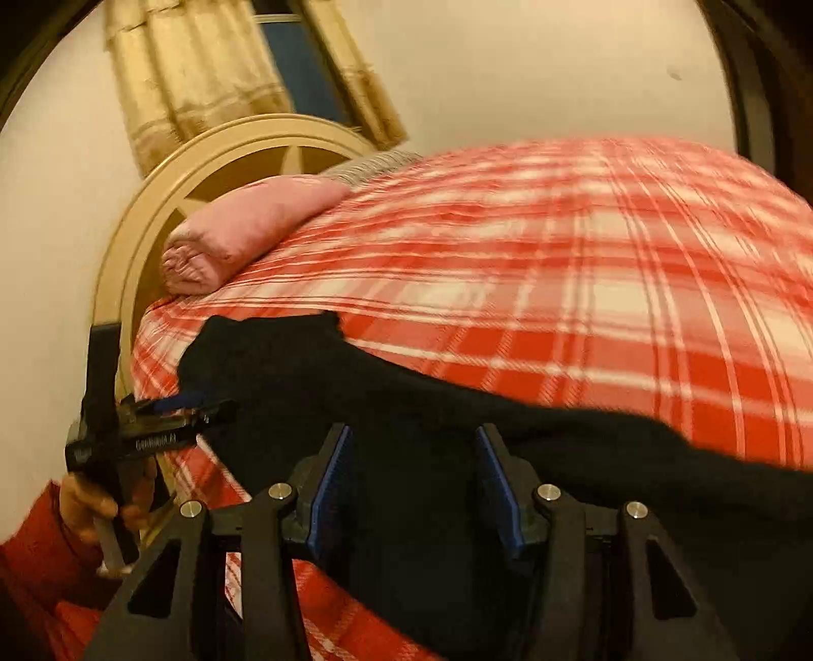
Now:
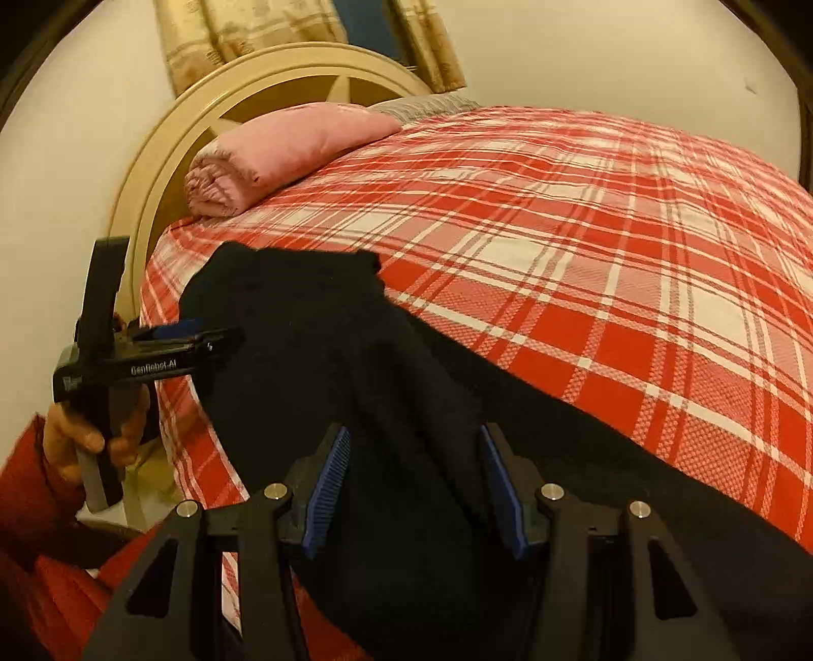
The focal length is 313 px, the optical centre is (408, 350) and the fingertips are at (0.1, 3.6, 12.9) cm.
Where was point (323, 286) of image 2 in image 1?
[299, 343]
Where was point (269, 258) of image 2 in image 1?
[250, 327]
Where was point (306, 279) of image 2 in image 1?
[285, 340]
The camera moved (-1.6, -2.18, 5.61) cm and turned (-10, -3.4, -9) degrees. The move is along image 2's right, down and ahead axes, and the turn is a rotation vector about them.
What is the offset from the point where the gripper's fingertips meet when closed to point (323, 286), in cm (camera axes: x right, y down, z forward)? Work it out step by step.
Same point in image 1: (299, 343)
Lens distortion: too large to triangulate
Estimated depth ≈ 21.8 cm
Right of the camera ≈ -6.2 cm
Down from the camera ≈ -4.7 cm
Offset = (right, down, depth) − fingertips = (-6.2, -4.7, 21.8) − (0.1, 3.6, 12.9) = (-6.3, -8.3, 8.9) cm
Between the fingers? no
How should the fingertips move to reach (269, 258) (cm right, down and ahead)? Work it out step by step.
Same point in image 1: (250, 327)
Lens distortion: too large to triangulate
Estimated depth ≈ 27.6 cm
Right of the camera ≈ -13.7 cm
Down from the camera ≈ -9.0 cm
Offset = (right, down, depth) − fingertips = (-13.7, -9.0, 27.6) − (0.1, 3.6, 12.9) = (-13.8, -12.6, 14.7) cm
Between the fingers? no
